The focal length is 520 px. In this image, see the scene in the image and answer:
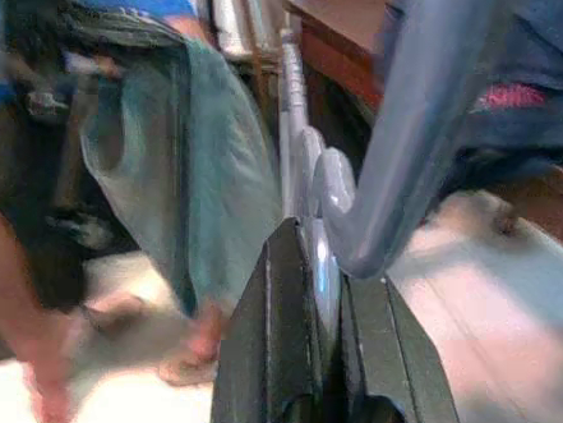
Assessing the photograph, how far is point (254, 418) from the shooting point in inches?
2.53

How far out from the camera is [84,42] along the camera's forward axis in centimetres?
26.5

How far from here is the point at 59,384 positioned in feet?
2.902

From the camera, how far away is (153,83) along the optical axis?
0.279 meters

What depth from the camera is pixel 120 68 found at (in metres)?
0.277

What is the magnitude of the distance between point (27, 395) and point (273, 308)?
1.017 meters

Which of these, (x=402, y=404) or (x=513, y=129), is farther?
(x=513, y=129)

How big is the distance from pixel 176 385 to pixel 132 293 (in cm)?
23.3

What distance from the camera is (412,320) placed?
0.254ft

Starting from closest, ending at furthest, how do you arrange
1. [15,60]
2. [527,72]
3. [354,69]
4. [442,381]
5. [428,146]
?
1. [428,146]
2. [442,381]
3. [15,60]
4. [527,72]
5. [354,69]

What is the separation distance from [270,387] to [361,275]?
18 millimetres

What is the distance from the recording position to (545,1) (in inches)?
14.36

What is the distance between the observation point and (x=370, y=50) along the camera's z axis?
21.14 inches

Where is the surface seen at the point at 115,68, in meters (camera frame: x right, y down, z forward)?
(-0.092, -0.080, 0.276)

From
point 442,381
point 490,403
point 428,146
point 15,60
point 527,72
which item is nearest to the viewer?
point 428,146

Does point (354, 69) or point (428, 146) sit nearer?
point (428, 146)

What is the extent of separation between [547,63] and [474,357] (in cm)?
72.6

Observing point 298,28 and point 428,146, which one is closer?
point 428,146

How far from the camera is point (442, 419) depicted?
0.067m

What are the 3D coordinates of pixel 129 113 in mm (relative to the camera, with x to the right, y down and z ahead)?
(-86, -56, 284)

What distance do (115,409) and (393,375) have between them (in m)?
0.945

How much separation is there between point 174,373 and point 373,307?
92.3 cm

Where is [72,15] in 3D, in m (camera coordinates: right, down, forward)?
(-0.112, -0.104, 0.261)
